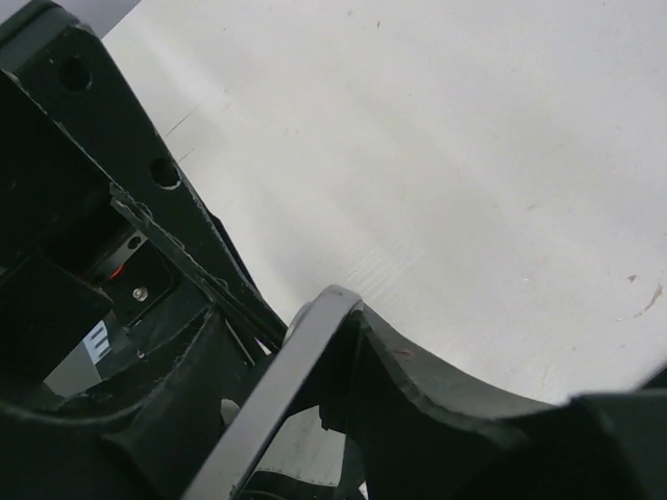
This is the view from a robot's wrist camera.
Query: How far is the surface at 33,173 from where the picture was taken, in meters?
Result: ~0.111 m
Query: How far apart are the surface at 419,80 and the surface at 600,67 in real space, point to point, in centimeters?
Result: ~13.7 cm
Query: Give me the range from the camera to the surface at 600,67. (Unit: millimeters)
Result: ~365 mm
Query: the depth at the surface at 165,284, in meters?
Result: ~0.175 m
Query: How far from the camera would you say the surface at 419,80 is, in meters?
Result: ~0.403 m
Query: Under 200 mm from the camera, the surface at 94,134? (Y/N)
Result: Y
